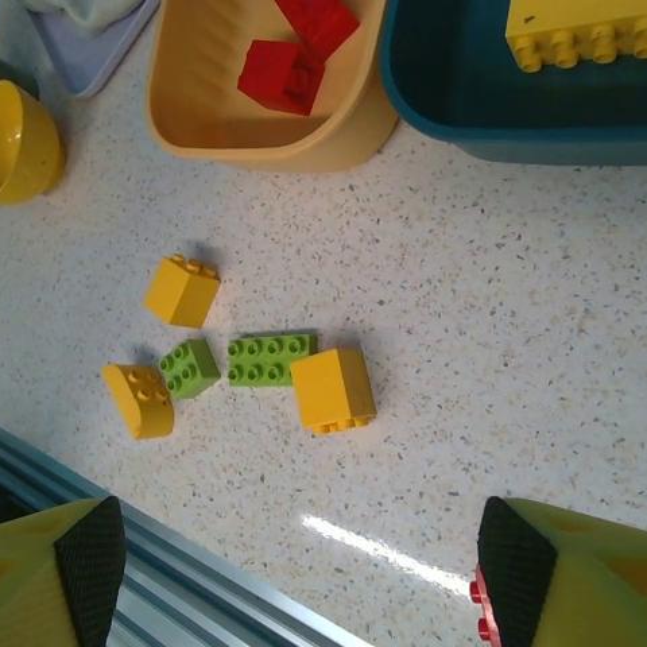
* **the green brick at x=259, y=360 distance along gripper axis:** 22.6 cm
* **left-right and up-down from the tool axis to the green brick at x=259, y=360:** left by 2.4 cm and down by 9.6 cm
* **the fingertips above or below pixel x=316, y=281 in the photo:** below
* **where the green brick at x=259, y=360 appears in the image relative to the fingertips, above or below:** above
